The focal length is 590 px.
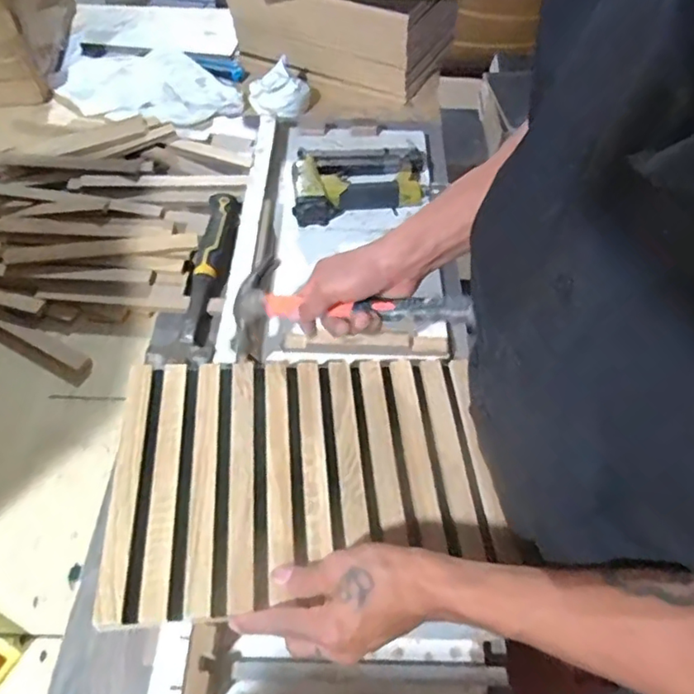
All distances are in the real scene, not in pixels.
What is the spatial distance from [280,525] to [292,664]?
0.349 feet

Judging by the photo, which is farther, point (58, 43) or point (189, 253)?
point (58, 43)

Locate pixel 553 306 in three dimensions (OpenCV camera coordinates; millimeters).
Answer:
(108, -21, 305)

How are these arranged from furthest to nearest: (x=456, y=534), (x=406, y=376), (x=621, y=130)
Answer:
(x=406, y=376)
(x=456, y=534)
(x=621, y=130)

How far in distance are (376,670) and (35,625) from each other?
0.951 feet

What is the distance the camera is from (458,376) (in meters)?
0.603

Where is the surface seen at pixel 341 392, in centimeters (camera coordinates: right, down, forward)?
(-0.5, 4.5, 57.2)

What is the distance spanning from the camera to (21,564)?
1.745 feet

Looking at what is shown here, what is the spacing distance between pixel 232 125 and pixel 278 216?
0.812 feet

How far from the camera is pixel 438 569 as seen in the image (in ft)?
1.326

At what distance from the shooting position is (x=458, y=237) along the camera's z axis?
51.0 cm

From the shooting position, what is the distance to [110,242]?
0.721 m

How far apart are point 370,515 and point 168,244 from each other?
0.434 meters

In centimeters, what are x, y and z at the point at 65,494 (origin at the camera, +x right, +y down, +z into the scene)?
(-27.5, 14.4, 57.3)

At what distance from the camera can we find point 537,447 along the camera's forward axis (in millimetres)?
385

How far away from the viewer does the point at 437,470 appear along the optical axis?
543 millimetres

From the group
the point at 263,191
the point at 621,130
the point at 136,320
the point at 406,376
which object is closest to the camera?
the point at 621,130

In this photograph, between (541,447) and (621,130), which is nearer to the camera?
(621,130)

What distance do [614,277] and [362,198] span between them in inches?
22.62

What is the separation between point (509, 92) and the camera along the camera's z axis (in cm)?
204.9

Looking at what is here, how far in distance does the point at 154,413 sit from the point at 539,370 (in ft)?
1.167

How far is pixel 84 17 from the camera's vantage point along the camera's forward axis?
112.8cm
